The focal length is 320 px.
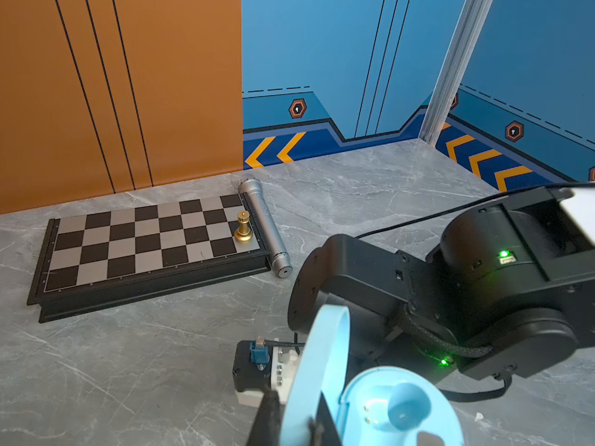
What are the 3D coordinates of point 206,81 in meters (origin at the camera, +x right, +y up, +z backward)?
(-0.174, 0.252, -0.605)

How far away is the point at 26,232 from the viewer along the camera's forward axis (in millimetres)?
518

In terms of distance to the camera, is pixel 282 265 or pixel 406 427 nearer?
pixel 406 427

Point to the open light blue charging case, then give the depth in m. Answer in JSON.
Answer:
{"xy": [392, 420], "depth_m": 0.113}

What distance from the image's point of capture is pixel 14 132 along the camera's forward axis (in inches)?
20.01

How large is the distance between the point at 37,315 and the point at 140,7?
1.469ft

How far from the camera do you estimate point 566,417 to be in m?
0.394

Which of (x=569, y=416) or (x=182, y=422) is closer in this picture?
(x=182, y=422)

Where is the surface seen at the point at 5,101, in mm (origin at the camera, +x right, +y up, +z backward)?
(-447, 174, -482)

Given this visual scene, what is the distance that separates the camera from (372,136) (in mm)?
901

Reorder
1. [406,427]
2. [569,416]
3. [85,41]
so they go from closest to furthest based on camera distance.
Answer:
[406,427], [569,416], [85,41]

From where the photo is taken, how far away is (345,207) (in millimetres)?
663

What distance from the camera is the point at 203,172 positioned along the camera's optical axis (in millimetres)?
711

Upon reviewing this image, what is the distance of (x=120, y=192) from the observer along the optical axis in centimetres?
64.7

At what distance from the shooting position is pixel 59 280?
41.4 centimetres

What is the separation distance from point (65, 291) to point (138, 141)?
0.307 m

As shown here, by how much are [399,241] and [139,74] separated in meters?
0.540

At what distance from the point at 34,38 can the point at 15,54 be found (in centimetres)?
3.6
